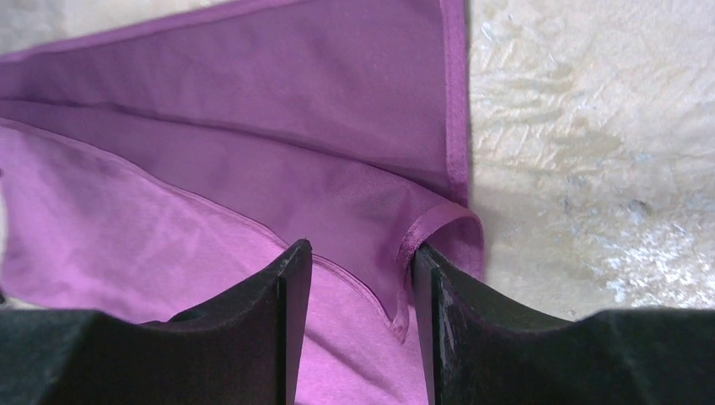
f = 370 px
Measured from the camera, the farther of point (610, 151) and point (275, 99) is point (275, 99).
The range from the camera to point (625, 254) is 13 centimeters.
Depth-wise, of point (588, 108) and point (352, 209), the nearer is point (588, 108).
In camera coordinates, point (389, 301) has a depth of 19 centimeters.
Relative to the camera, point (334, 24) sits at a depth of 16 centimeters.
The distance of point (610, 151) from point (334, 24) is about 12 centimeters.
